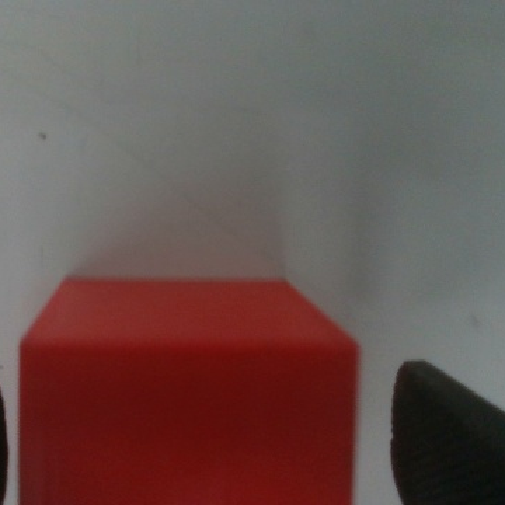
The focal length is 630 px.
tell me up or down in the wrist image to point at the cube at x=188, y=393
Up.
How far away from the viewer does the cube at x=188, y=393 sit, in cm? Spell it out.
Ten centimetres.
